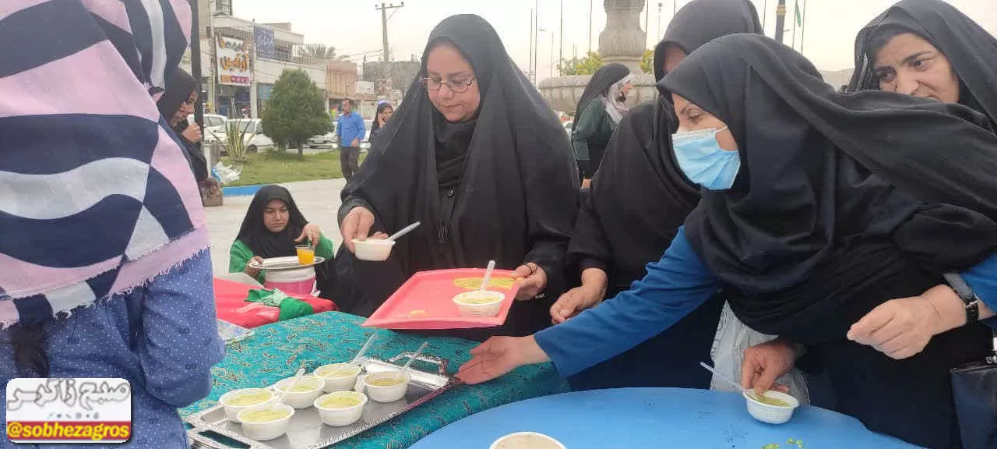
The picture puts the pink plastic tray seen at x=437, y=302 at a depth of 2.1 meters.
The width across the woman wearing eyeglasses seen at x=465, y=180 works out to 0.6 meters.
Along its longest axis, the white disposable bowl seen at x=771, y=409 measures 0.1 meters.
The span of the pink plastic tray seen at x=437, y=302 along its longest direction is 0.4 meters.
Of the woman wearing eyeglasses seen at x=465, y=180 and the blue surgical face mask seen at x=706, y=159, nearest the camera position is the blue surgical face mask.
